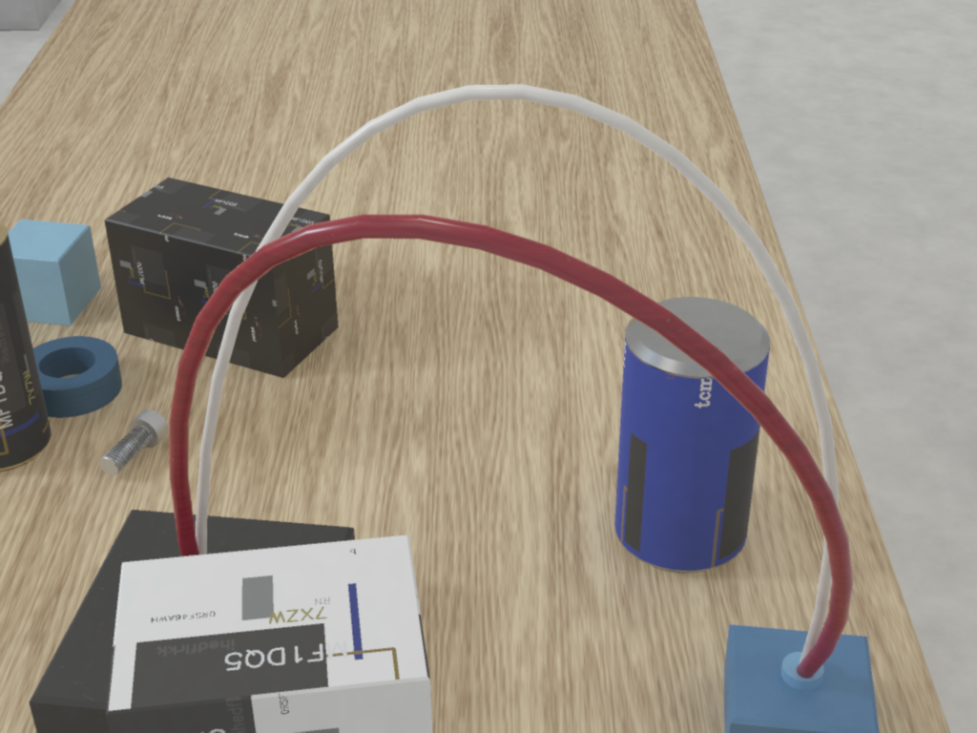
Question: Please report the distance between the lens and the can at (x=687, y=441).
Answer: 649 millimeters

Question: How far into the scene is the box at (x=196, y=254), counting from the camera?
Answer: 819 millimeters

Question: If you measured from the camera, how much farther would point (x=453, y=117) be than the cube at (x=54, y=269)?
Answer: 283 millimeters

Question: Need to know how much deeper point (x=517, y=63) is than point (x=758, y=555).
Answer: 540 millimeters

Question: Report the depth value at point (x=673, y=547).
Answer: 684 millimeters

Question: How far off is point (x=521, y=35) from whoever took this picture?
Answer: 1302 millimeters

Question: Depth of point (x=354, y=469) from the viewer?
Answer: 768 millimeters

